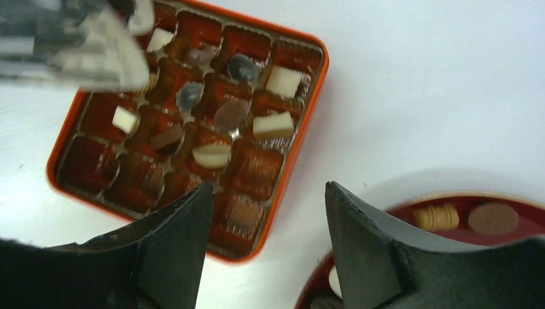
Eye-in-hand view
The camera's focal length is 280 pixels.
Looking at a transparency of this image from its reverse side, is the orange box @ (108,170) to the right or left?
Right

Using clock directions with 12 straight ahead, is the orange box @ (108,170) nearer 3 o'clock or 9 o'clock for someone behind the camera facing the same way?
9 o'clock

